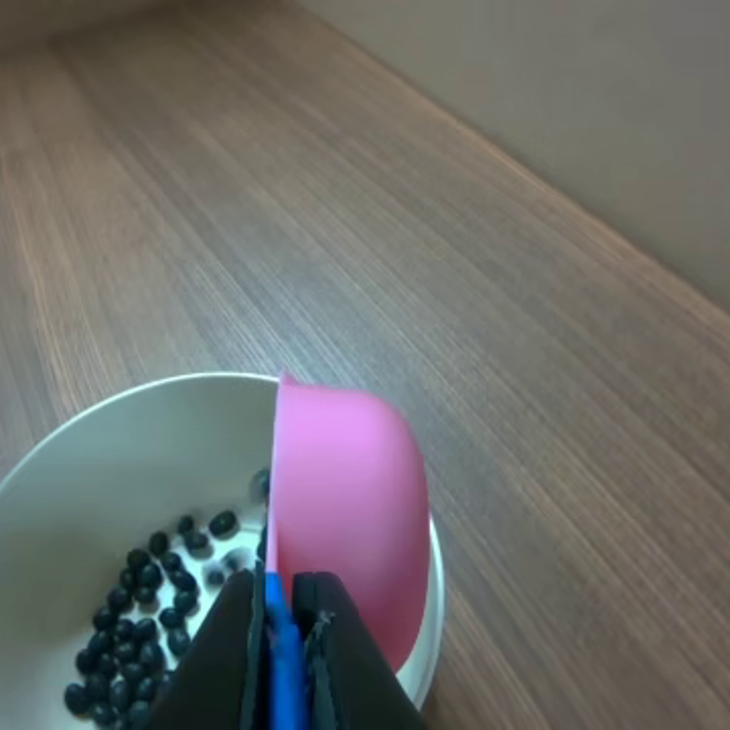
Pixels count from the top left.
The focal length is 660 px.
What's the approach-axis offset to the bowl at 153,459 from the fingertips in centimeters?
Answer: Approximately 17.2 cm
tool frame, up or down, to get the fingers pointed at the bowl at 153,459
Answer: Down
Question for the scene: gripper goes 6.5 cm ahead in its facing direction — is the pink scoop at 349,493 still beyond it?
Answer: No
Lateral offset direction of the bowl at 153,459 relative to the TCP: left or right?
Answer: Left
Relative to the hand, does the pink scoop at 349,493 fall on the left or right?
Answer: Right
